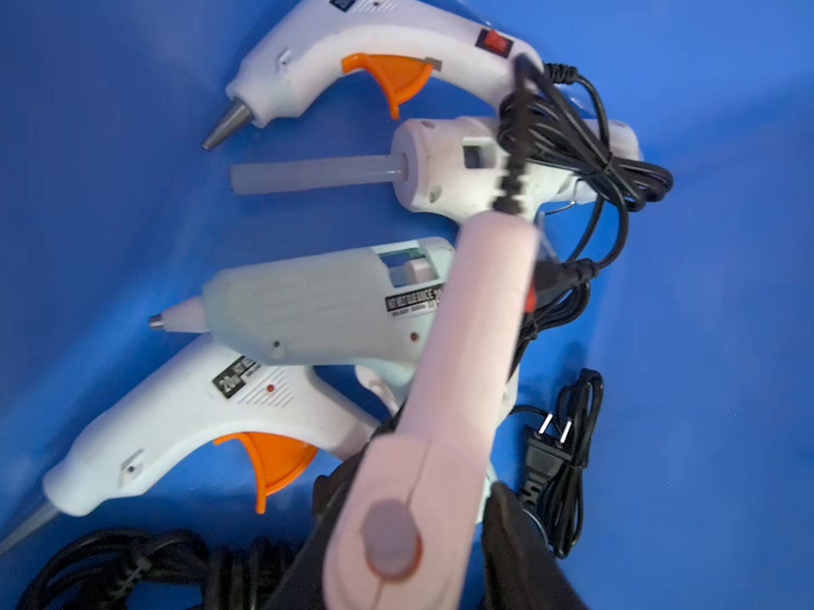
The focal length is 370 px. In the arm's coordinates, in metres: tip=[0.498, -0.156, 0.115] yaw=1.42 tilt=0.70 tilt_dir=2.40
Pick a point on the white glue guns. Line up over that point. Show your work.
White glue guns: pixel (349, 50)
Going straight down, the gripper lands at: (354, 434)
Error right in the image ≈ -0.005 m
Error up in the image ≈ 0.157 m
Image right, in the arm's axes = (cos(yaw), sin(yaw)) = (cos(1.42), sin(1.42)) = (0.150, 0.989)
Image up, in the arm's axes = (-sin(yaw), cos(yaw)) = (-0.989, 0.150)
Move = error right * image right + error up * image up = -0.005 * (0.150, 0.989) + 0.157 * (-0.989, 0.150) = (-0.156, 0.019) m
New position = tip + move = (0.498, -0.156) + (-0.156, 0.019) = (0.342, -0.137) m
Distance to move = sqrt((-0.156)^2 + 0.019^2) = 0.157 m
Already lined up (within 0.02 m)? 0.157 >= 0.02, so no
